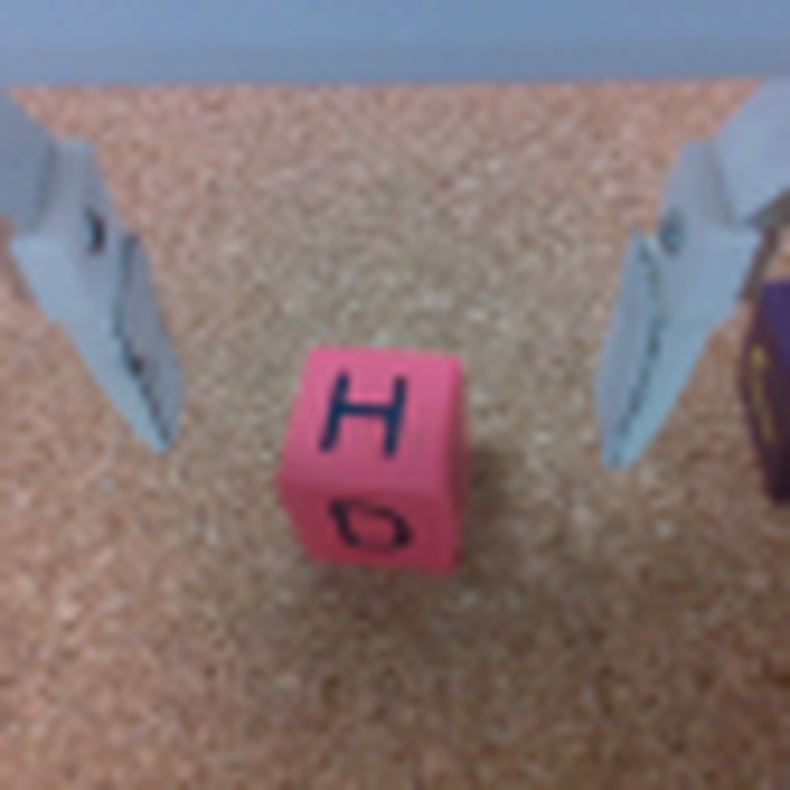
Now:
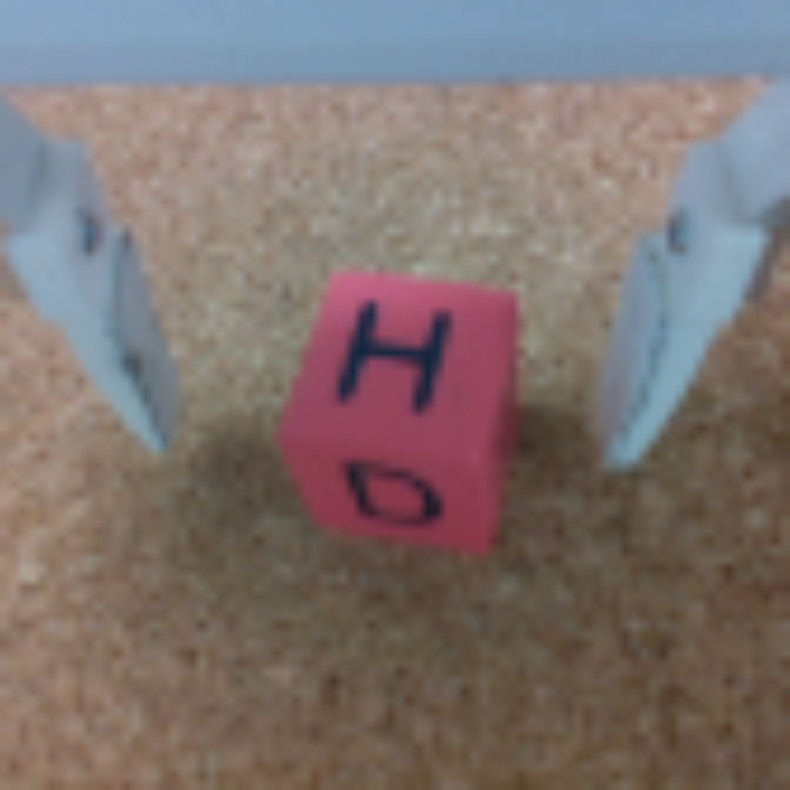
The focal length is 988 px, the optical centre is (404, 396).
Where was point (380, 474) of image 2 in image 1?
[361, 510]
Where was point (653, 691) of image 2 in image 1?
[591, 672]
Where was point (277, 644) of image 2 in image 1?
[283, 656]
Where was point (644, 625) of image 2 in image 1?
[581, 621]
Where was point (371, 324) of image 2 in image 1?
[346, 388]
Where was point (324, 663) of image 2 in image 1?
[323, 669]
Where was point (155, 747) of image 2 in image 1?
[187, 747]
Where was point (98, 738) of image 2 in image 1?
[139, 743]
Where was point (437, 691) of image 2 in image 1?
[417, 685]
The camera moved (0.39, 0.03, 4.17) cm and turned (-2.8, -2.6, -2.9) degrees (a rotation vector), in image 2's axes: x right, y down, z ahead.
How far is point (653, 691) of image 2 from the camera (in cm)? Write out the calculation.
Match in image 1: (591, 672)
Lens distortion: small
With the camera's turn undone = (591, 672) rotated by (2.8, 2.6, 2.9) degrees = (622, 633)
Parallax in y = 633 - 691 = -58 px
Pixels from centre = 633 - 396 = 237 px
Depth = (focal length · move down - pixels from centre · move ahead) / parallax = (988 · 0.03 - 237 · 4.17) / (-58) = (29.64 - 988.29) / (-58) = -958.65 / (-58) = 16.5 cm
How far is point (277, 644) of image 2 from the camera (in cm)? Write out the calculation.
Match in image 1: (283, 656)
Lens distortion: small
With the camera's turn undone = (283, 656) rotated by (2.8, 2.6, 2.9) degrees = (318, 599)
Parallax in y = 599 - 644 = -45 px
Pixels from centre = 599 - 396 = 203 px
Depth = (focal length · move down - pixels from centre · move ahead) / parallax = (988 · 0.03 - 203 · 4.17) / (-45) = (29.64 - 846.51) / (-45) = -816.87 / (-45) = 18.2 cm
